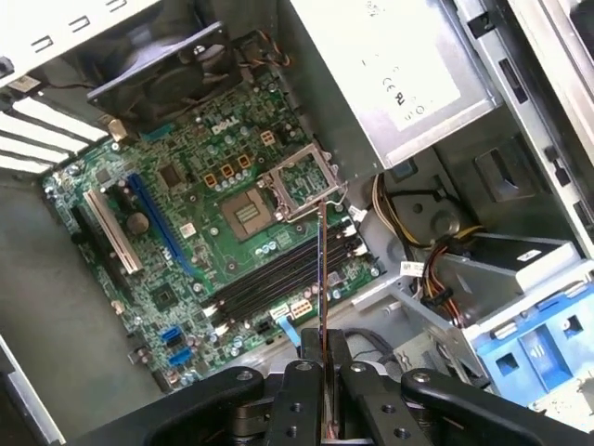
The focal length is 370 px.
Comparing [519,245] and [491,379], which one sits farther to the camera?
[519,245]

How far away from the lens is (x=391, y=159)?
0.213 meters

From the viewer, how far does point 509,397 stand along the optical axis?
8.20 inches

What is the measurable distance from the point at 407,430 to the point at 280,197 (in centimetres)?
28.0

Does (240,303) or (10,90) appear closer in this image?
(10,90)

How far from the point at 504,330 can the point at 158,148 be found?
1.044ft

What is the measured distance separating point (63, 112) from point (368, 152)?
0.736ft

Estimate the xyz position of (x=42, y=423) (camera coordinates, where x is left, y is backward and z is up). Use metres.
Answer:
(0.142, -0.202, -0.109)

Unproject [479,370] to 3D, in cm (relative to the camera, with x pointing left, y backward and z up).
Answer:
(-11.1, -22.1, -8.7)

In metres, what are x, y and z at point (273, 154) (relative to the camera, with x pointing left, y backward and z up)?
(0.023, -0.351, 0.069)

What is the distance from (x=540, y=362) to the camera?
21.5 centimetres

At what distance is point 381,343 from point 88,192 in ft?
1.034

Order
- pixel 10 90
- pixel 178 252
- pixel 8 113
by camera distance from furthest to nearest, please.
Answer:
pixel 178 252
pixel 8 113
pixel 10 90

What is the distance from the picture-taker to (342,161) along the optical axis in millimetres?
301

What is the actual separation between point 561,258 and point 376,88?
15.0 centimetres

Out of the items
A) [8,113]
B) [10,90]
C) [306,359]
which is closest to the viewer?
[306,359]

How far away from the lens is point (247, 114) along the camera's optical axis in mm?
350

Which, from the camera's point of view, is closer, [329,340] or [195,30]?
[329,340]

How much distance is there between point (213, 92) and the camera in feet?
0.959

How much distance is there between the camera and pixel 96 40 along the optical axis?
195 mm

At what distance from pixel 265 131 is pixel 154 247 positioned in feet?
0.506

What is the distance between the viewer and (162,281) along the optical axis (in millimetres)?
353

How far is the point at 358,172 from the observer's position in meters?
0.274
